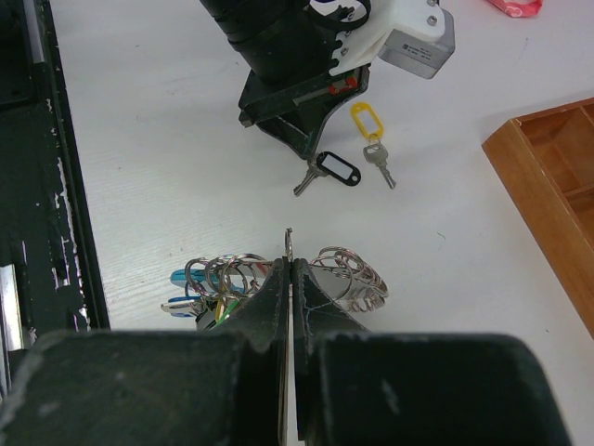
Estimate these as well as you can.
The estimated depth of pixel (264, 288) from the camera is 0.108 m.
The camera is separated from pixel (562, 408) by 0.307 m.
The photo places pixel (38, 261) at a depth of 0.298 m.
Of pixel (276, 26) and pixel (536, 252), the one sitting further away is pixel (536, 252).
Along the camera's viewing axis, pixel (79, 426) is 0.029 m out.
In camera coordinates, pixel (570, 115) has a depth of 0.376 m.
